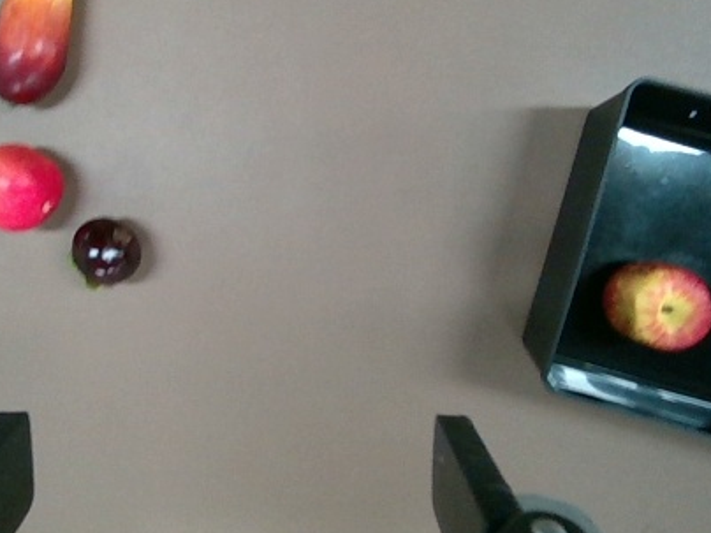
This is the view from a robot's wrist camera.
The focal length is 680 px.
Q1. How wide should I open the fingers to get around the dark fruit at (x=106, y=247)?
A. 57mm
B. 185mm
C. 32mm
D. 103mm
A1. A

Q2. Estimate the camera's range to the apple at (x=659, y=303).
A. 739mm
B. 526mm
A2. B

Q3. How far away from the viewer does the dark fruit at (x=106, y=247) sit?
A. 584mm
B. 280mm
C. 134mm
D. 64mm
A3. A

